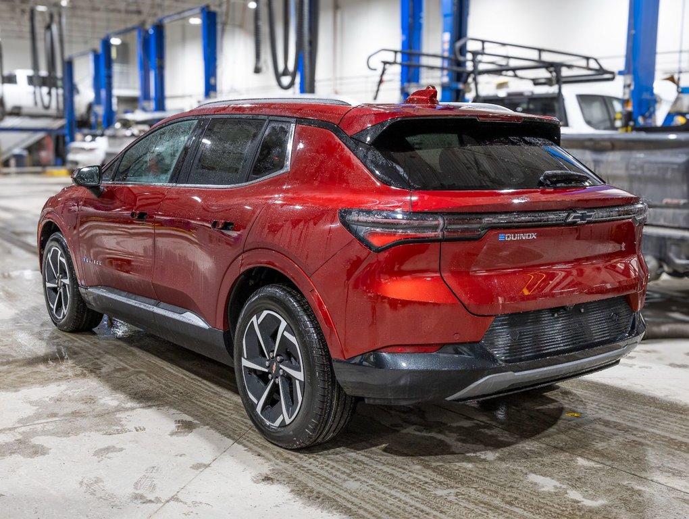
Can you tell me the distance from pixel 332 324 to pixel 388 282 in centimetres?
33

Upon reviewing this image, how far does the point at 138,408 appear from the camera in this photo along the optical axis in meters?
3.92

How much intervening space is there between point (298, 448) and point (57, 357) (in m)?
2.25

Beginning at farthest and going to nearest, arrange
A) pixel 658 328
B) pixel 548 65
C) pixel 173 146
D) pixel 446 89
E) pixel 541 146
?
pixel 446 89, pixel 548 65, pixel 658 328, pixel 173 146, pixel 541 146

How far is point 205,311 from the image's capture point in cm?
377

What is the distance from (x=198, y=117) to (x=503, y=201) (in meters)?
2.00

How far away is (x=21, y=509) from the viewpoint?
2848 millimetres

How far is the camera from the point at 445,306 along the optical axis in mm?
2826

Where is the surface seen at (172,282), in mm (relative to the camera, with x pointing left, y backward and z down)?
(926, -3996, 122)

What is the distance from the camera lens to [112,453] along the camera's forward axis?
3.36 meters

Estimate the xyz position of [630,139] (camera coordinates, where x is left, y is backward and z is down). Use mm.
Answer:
(-2223, -5766, -932)

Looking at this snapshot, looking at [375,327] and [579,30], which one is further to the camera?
[579,30]

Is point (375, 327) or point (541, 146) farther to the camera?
point (541, 146)

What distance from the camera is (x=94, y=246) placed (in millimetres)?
4754

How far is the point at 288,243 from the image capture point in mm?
3176

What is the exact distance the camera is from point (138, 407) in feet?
12.9

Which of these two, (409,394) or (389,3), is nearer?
(409,394)

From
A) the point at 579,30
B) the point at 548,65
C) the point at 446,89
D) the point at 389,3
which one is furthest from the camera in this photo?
the point at 389,3

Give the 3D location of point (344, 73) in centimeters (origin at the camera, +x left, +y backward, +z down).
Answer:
(-1, -2780, -697)

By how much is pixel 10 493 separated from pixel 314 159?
1.86 meters

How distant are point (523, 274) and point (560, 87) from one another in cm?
624

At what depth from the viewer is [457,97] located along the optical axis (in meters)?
11.3

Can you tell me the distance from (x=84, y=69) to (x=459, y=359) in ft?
154
